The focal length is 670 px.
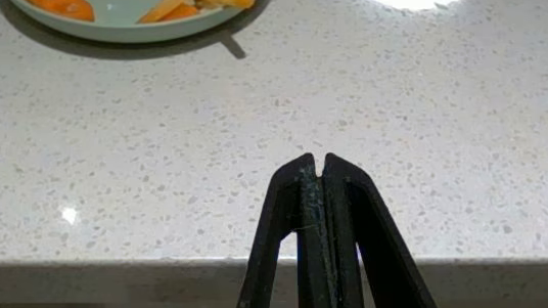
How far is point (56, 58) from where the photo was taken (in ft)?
1.358

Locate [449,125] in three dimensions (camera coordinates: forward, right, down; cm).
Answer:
(38.9, 10.1, -1.6)

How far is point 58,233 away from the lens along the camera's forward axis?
318 mm

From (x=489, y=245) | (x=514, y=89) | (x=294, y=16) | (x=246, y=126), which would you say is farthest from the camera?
(x=294, y=16)

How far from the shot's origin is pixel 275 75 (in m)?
0.414

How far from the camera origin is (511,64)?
1.427 feet

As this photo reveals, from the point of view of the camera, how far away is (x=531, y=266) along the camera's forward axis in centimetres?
32.4

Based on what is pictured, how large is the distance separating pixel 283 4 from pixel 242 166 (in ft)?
0.528

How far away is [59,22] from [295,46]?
14.6 centimetres

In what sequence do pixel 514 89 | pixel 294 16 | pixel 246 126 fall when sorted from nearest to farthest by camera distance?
pixel 246 126 → pixel 514 89 → pixel 294 16

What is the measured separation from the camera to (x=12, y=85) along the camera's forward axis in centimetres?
39.5

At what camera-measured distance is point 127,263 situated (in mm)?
308

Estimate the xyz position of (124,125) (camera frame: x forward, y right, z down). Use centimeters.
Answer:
(37.4, -8.4, -1.5)

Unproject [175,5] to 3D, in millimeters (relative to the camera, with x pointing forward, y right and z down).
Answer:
(424, -62, -91)

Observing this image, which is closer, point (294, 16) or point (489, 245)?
point (489, 245)

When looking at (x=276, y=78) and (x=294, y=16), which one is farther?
(x=294, y=16)

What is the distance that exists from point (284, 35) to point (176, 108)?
0.328 feet

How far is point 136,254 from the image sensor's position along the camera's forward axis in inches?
12.20

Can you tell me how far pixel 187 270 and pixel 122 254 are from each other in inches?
1.25

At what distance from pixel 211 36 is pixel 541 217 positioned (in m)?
0.229

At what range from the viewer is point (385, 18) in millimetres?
464

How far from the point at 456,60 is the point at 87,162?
0.239 meters
